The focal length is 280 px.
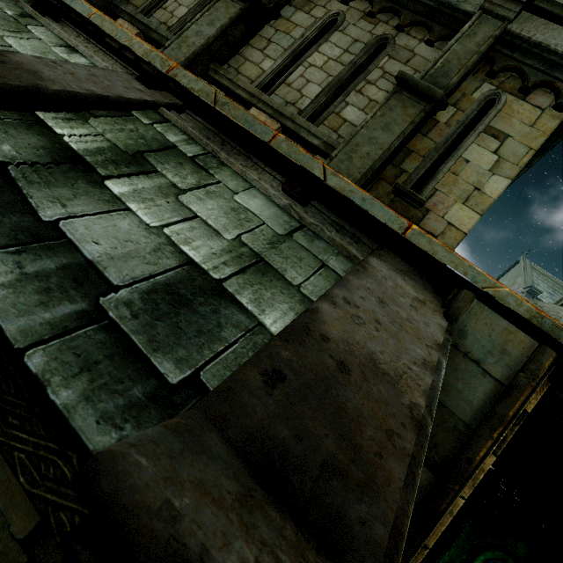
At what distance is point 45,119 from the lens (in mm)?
1897

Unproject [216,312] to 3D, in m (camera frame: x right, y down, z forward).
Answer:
(-0.30, 0.15, 1.32)

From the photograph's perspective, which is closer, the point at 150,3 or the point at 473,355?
the point at 473,355

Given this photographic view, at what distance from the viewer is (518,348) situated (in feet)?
5.57

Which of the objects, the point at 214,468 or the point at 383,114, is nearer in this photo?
the point at 214,468

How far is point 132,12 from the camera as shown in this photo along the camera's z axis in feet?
17.8

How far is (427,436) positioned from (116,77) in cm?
349

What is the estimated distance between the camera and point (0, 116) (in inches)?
68.7

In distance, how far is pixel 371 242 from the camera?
2.22m

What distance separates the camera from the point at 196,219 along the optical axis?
1747 mm

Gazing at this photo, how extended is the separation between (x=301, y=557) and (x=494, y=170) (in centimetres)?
503

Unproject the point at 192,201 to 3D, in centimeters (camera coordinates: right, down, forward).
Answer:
(-58, -52, 183)

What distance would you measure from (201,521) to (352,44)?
252 inches

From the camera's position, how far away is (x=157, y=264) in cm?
139

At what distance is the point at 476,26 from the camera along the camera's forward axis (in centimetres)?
431

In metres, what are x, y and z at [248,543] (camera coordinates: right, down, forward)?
(-0.06, 0.51, 0.55)

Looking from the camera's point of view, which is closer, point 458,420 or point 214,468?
point 214,468

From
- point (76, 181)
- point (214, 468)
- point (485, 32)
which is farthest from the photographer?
point (485, 32)

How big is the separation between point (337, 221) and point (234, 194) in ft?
2.70

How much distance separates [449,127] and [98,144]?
15.3 ft

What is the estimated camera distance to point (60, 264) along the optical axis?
3.89ft

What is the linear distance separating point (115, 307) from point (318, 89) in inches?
198

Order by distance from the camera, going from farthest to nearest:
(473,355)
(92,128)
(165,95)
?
(165,95)
(92,128)
(473,355)
